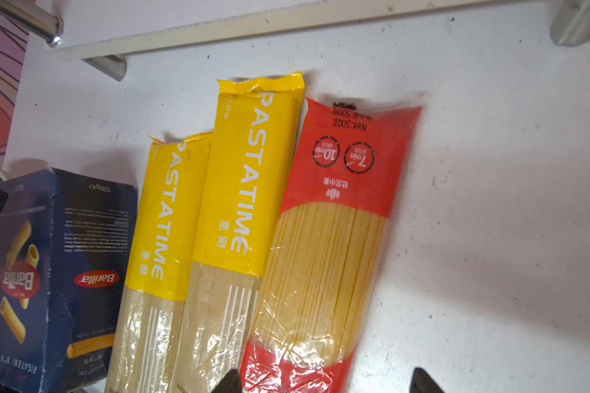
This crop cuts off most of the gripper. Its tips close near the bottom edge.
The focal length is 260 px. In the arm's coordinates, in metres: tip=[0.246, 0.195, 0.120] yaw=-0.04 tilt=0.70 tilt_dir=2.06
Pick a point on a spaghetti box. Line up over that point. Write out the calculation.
Spaghetti box: pixel (61, 236)
Going straight down, the gripper lands at: (375, 322)
Offset right in the image ~ -0.274 m
Offset up in the image ~ 0.067 m
Image right, in the arm's axes = (cos(yaw), sin(yaw)) = (cos(-0.04), sin(-0.04)) = (0.999, -0.040)
Image up, in the arm's axes = (-sin(yaw), cos(yaw)) = (0.040, 0.999)
Move = offset right * image right + offset up * image up = -0.274 * (0.999, -0.040) + 0.067 * (0.040, 0.999) = (-0.271, 0.078) m
Goal = tip + move = (0.246, 0.195) + (-0.271, 0.078) = (-0.025, 0.273) m
Length of the move = sqrt((-0.271)**2 + 0.078**2) = 0.282 m
Lined up before moving (within 0.02 m)? 0.282 >= 0.02, so no
